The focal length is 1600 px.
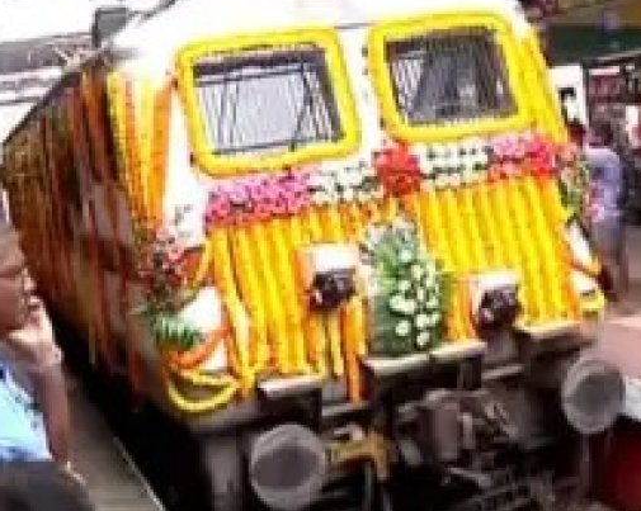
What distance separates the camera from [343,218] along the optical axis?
4434 mm

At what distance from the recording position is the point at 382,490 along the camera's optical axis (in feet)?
15.0

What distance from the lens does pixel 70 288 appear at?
6924mm

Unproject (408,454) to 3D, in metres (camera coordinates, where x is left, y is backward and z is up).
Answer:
(-0.25, -4.49, -0.56)

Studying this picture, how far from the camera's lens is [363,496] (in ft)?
15.1

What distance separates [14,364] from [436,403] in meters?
1.50

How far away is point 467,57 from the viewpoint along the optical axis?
4747 mm

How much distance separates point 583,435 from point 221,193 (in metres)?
1.35

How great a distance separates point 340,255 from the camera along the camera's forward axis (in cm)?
433

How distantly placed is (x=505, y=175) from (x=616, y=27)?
3359 millimetres

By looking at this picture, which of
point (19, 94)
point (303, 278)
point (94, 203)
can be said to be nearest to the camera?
point (303, 278)

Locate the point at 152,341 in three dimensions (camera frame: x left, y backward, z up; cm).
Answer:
(48, -456, -25)

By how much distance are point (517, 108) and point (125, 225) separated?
120cm

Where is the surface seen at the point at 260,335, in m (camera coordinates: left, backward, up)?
(0.16, -4.32, -0.22)

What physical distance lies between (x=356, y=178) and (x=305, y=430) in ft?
2.35

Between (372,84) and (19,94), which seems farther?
(19,94)

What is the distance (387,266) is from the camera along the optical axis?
4396 mm

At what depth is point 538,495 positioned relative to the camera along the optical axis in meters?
4.83

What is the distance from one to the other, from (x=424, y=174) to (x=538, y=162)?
14.7 inches

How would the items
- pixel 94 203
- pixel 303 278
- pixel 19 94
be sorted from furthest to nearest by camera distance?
pixel 19 94 > pixel 94 203 > pixel 303 278

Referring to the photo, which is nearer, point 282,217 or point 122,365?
point 282,217

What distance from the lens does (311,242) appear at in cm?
438

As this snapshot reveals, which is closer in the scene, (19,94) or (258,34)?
(258,34)
